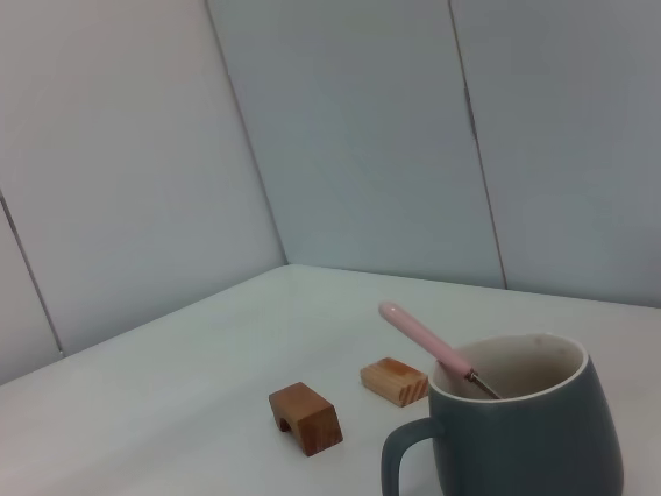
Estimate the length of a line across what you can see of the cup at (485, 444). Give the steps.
Real size ≈ 11.5 cm
Endpoints: (384, 444), (618, 444)
Apparent size = 618 - 384 = 234 px
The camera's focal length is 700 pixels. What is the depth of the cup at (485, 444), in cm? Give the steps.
Distance from the camera = focal length * real size / apparent size = 700 * 11.5 / 234 = 34.4 cm
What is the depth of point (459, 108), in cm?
67.9
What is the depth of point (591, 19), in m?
0.541
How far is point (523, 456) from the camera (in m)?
0.330
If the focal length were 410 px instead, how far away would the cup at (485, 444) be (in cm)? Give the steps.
Distance from the camera = focal length * real size / apparent size = 410 * 11.5 / 234 = 20.1 cm
